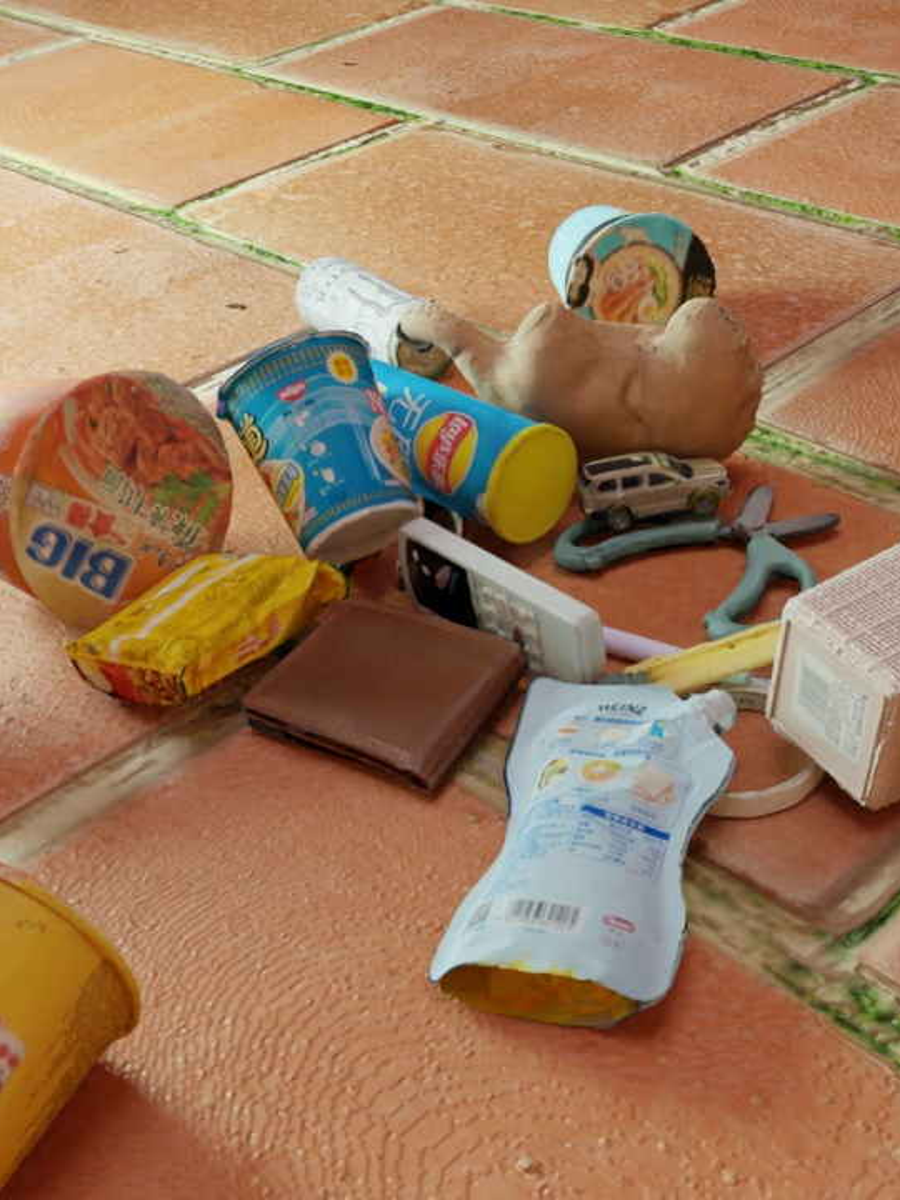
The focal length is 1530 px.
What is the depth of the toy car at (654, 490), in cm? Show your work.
Edge pixels: (578, 499), (727, 474)
True span across the line of sight ≈ 8.9 cm
Apparent span = √((727 - 578)² + (499 - 474)²) = 151 px
Distance = focal length · true span / apparent span = 1530 · 8.9 / 151 = 90.2 cm
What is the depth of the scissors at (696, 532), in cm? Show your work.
Edge pixels: (560, 568), (839, 517)
True span across the line of sight ≈ 16.1 cm
Apparent span = √((839 - 560)² + (568 - 517)²) = 284 px
Distance = focal length · true span / apparent span = 1530 · 16.1 / 284 = 86.7 cm
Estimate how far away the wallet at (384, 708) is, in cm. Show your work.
Edge pixels: (244, 708), (527, 663)
True span across the line of sight ≈ 14.9 cm
Apparent span = √((527 - 244)² + (708 - 663)²) = 287 px
Distance = focal length · true span / apparent span = 1530 · 14.9 / 287 = 79.4 cm
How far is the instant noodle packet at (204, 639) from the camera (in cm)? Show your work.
Edge pixels: (104, 691), (304, 558)
True span across the line of sight ≈ 13.2 cm
Apparent span = √((304 - 104)² + (691 - 558)²) = 240 px
Distance = focal length · true span / apparent span = 1530 · 13.2 / 240 = 84.2 cm
